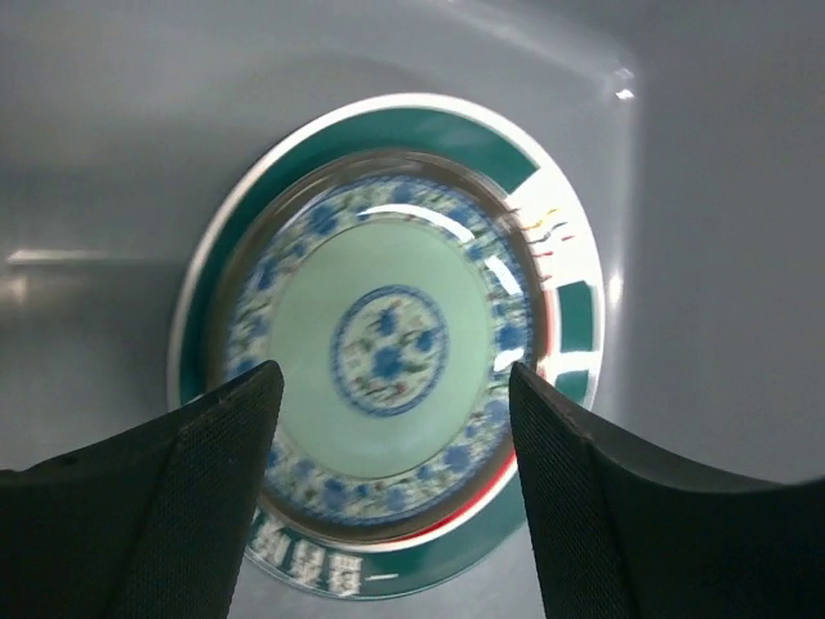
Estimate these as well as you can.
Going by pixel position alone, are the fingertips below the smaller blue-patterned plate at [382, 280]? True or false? true
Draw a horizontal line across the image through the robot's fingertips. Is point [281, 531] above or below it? below
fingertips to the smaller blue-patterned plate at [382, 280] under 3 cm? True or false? false
